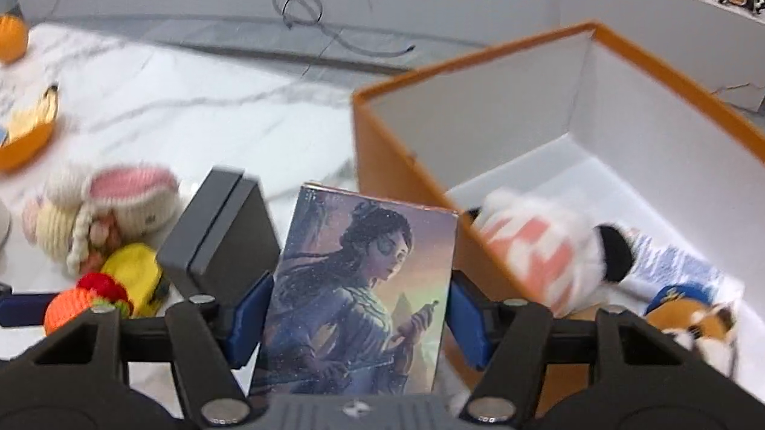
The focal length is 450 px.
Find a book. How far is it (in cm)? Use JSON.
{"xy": [355, 314], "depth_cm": 12.2}
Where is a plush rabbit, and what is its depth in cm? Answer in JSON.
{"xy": [83, 214], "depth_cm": 27.0}
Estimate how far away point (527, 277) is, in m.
0.183
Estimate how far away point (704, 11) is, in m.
0.934
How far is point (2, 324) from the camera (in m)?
0.161
